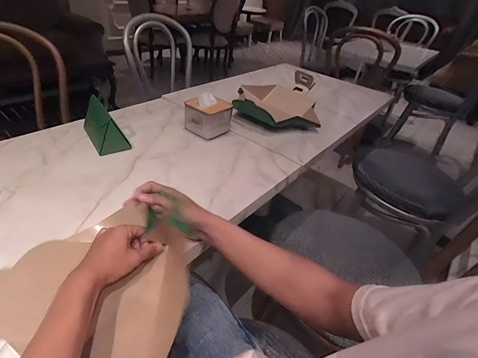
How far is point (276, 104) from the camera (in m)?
0.892
